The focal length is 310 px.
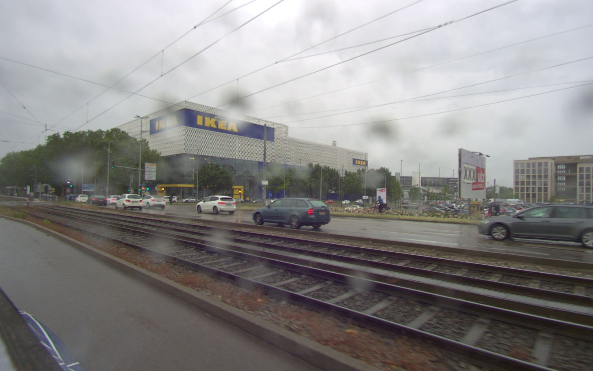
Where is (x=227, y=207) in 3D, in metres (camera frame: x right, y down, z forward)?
(-5.32, 1.86, 25.28)

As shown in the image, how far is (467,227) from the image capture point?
2127cm

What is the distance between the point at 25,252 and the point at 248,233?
7896 mm

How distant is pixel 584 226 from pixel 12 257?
16.7 meters

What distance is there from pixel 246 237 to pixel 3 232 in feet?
31.2

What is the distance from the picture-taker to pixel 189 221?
1906cm

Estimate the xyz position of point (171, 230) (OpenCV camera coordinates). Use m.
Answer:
(-6.38, 2.38, 16.30)

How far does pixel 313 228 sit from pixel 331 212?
103 centimetres

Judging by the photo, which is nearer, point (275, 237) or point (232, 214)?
point (275, 237)

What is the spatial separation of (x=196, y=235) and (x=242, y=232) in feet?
7.00

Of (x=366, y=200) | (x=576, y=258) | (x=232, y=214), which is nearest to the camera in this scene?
(x=576, y=258)

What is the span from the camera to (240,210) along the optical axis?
26268mm

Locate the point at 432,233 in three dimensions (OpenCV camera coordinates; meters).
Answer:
(6.80, 2.30, 14.86)

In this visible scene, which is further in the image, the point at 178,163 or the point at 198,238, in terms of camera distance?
the point at 178,163

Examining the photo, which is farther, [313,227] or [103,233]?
[103,233]

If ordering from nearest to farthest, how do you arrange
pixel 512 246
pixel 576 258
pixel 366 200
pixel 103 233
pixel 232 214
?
pixel 576 258 → pixel 512 246 → pixel 103 233 → pixel 232 214 → pixel 366 200

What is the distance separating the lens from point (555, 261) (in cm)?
1059

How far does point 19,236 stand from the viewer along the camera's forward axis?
436 inches

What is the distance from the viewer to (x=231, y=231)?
1539 centimetres

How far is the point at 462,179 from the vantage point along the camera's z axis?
1045 inches

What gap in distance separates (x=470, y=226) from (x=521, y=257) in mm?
10392

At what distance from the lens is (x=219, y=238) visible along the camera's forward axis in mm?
13492

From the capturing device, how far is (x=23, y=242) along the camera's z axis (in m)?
9.69
